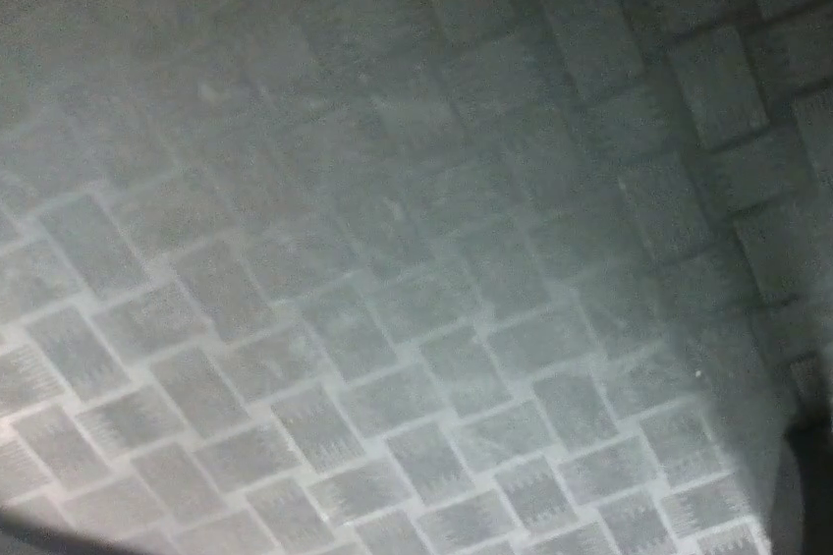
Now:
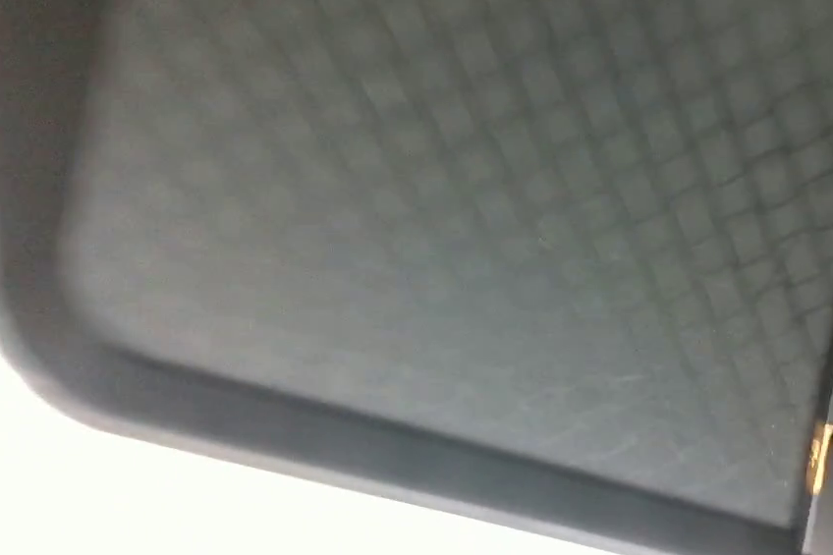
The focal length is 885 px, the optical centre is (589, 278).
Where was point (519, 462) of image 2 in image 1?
out of view
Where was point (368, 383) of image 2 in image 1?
out of view
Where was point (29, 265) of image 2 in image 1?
out of view
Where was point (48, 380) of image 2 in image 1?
out of view
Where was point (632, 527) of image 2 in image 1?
out of view
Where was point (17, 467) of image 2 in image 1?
out of view
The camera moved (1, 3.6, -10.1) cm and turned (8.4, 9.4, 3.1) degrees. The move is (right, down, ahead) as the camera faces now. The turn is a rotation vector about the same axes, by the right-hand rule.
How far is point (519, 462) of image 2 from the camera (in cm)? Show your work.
Match in image 1: out of view, so can't triangulate
Estimated depth ~ 22.6 cm
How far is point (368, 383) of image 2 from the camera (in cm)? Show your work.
Match in image 1: out of view, so can't triangulate
Estimated depth ~ 21.2 cm
